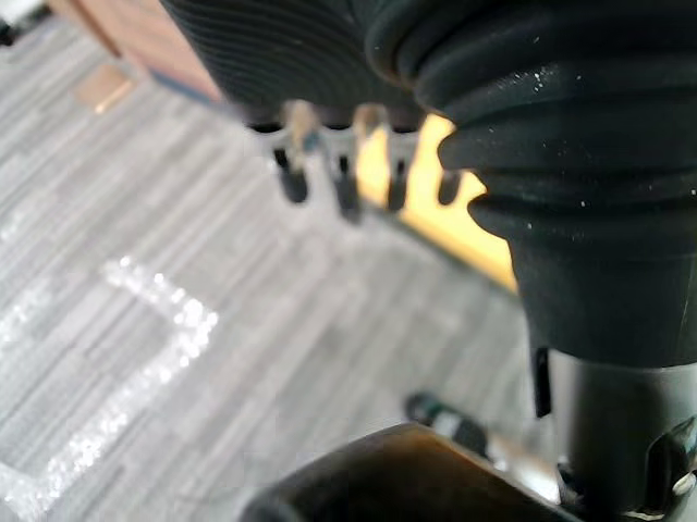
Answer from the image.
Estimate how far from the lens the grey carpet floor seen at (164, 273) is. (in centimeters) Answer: 60.6 centimeters from the camera.
